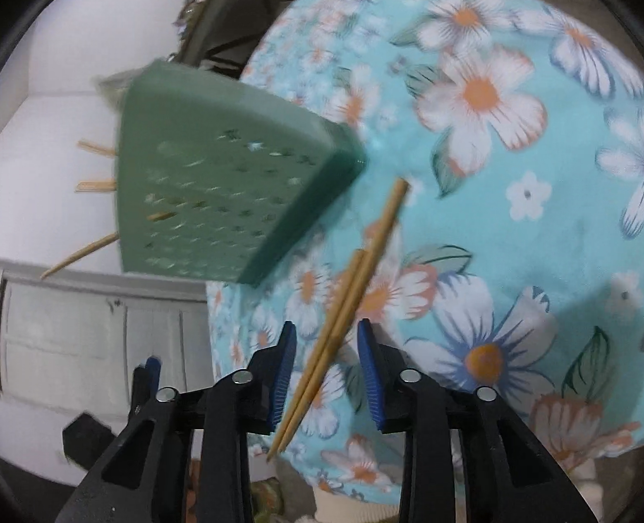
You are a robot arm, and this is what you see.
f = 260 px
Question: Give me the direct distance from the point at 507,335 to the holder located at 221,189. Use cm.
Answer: 16.1 cm

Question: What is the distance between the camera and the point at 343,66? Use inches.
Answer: 6.4 in

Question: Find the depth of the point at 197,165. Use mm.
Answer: 120 mm

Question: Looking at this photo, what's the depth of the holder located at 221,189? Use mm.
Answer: 140 mm

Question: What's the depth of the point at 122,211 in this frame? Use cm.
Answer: 12.5 cm

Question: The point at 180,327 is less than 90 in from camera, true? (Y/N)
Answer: Y

